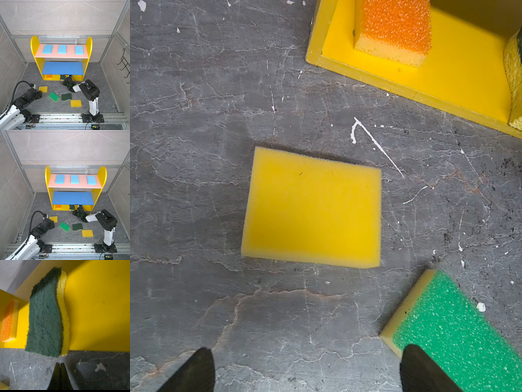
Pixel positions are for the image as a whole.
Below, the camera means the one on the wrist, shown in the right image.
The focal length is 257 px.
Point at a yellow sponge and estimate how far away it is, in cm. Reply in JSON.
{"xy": [311, 207], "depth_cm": 18.1}
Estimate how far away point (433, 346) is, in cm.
19.1
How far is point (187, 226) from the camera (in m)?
0.188
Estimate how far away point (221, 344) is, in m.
0.177
